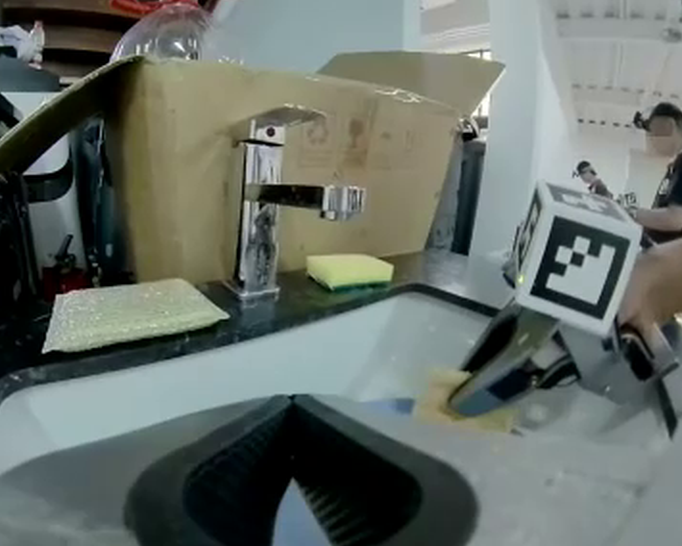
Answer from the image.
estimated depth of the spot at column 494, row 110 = 1.257 m.
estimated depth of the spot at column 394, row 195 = 0.469 m.
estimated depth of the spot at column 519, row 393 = 0.209 m.
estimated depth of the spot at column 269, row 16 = 1.012 m.
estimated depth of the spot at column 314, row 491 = 0.093 m.
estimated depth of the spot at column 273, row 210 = 0.261 m.
